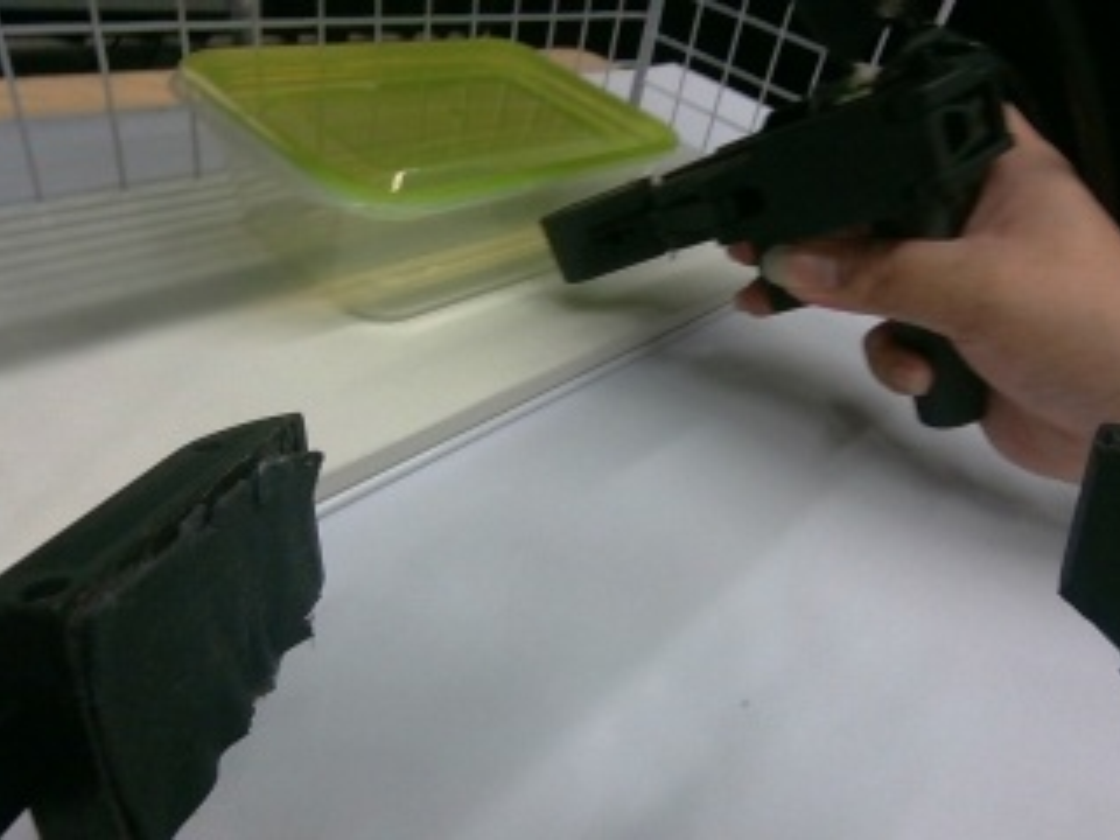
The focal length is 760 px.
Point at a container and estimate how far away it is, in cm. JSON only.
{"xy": [386, 229], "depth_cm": 22.6}
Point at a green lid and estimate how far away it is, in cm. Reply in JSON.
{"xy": [425, 127], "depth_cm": 31.2}
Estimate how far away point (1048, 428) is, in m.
0.224
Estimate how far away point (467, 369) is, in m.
0.234
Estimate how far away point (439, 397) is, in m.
0.222
